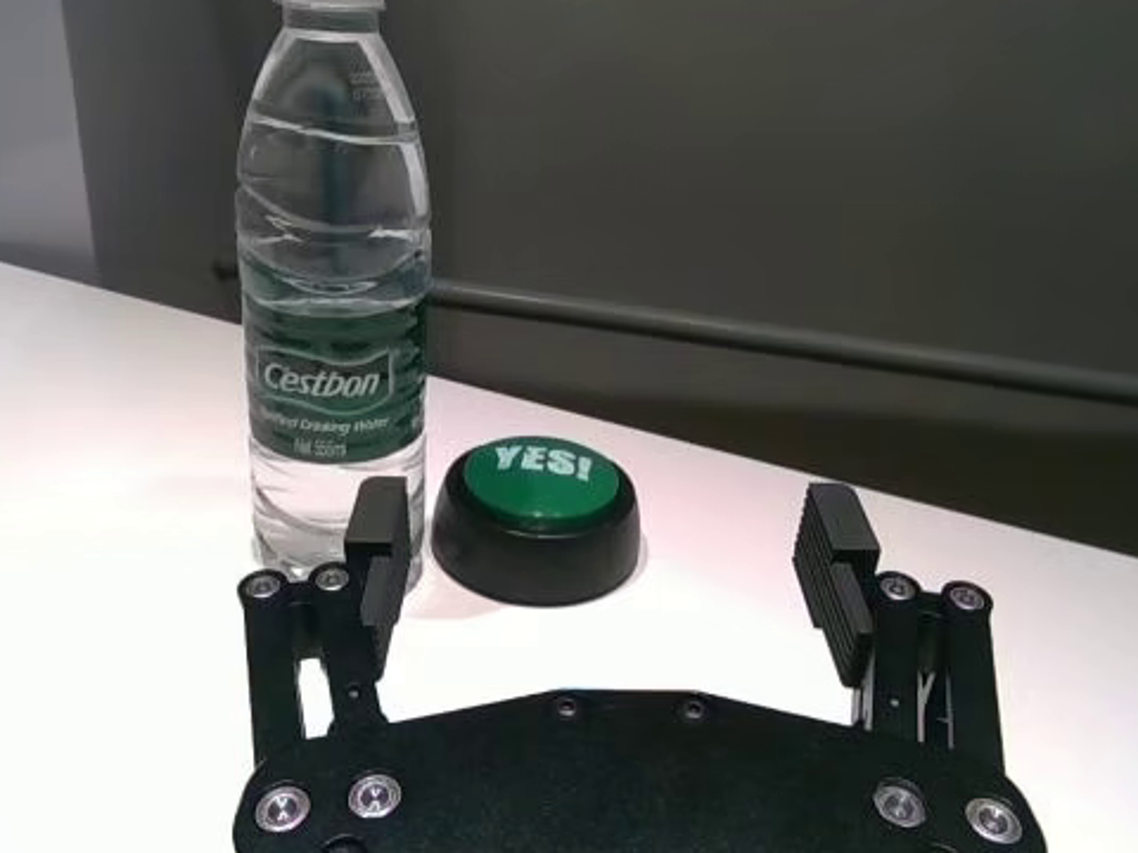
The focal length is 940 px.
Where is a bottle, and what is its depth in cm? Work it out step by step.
Location: (335, 238)
Edge pixels: (240, 259), (427, 259)
Size in the image = 427 - 240 = 187 px
Physical size ~ 5.7 cm
Distance from the camera = focal length * physical size / size in the image = 940 * 5.7 / 187 = 28.7 cm
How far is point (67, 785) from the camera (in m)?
0.267
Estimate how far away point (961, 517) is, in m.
0.437
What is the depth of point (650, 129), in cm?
87.4
